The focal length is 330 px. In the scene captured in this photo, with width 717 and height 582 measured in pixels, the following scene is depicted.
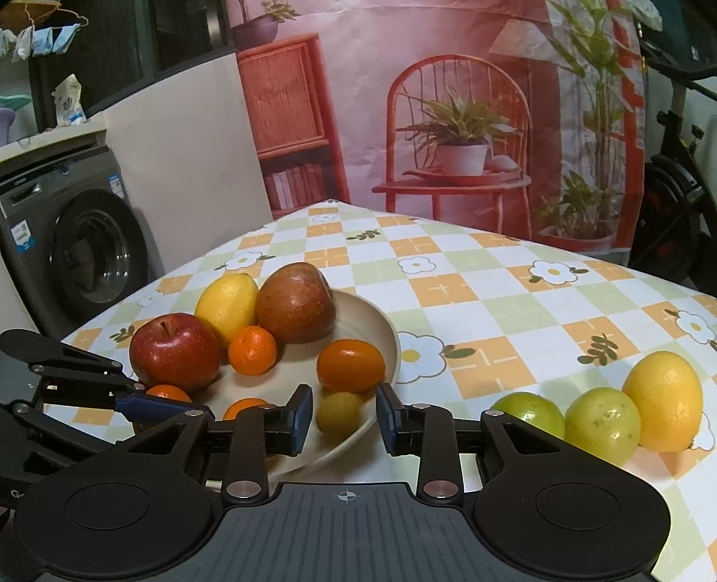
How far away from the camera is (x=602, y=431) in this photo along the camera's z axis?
0.116 m

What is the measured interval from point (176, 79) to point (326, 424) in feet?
4.190

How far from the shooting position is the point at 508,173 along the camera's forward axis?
782 millimetres

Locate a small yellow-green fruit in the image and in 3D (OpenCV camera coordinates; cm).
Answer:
[338,412], at (-0.3, 5.5, 17.9)

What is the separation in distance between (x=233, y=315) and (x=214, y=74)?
109.7 centimetres

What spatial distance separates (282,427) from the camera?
10.1 centimetres

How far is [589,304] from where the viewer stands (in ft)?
0.828

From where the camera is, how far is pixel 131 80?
0.923m

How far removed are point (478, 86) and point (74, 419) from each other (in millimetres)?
997

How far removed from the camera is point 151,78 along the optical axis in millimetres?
917

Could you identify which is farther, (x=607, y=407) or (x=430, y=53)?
(x=430, y=53)

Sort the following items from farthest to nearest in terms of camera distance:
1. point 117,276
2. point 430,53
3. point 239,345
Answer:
point 117,276, point 430,53, point 239,345

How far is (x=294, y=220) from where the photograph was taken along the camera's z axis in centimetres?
56.9

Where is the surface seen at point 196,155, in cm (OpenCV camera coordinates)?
(-53.7, -57.4, 103.7)

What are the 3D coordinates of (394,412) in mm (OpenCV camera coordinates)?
(17, 34, 110)

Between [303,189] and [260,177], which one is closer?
[303,189]

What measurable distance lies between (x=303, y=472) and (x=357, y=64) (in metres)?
0.835

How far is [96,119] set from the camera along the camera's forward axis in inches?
34.72
